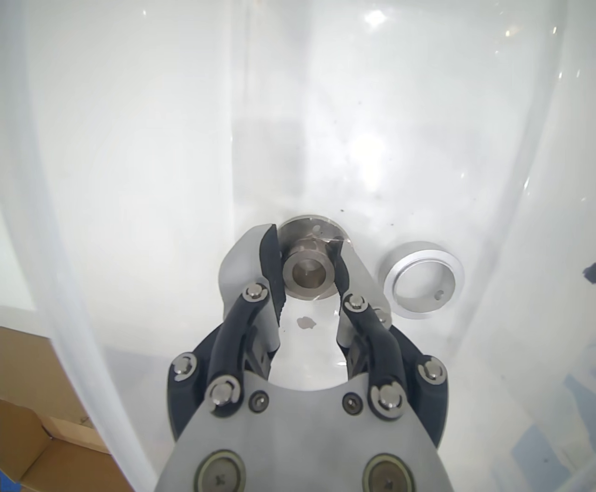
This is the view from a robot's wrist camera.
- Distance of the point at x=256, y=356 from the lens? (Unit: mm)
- 83 mm
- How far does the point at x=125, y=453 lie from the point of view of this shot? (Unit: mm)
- 257 mm
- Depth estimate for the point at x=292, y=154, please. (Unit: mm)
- 130 mm
